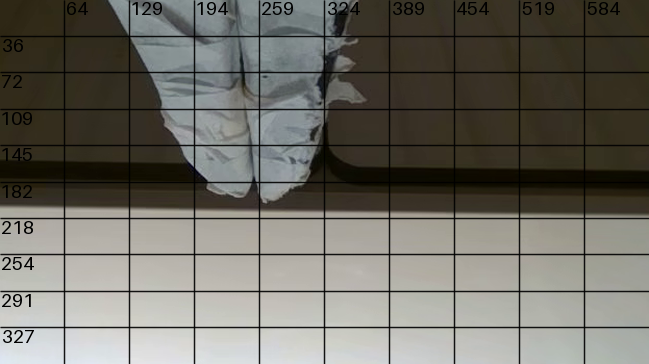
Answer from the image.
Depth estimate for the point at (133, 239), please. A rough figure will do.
I'd estimate 411 millimetres.
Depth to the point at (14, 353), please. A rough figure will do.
Roughly 493 millimetres.
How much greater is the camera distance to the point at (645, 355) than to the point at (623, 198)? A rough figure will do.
Roughly 98 millimetres farther from the camera.
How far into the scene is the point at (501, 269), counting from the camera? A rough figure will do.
Its depth is about 438 millimetres.
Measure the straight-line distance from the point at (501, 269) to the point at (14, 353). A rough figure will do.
Around 347 millimetres.
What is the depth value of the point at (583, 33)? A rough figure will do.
Looks like 545 millimetres.
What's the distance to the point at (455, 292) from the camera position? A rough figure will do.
That's 455 millimetres.
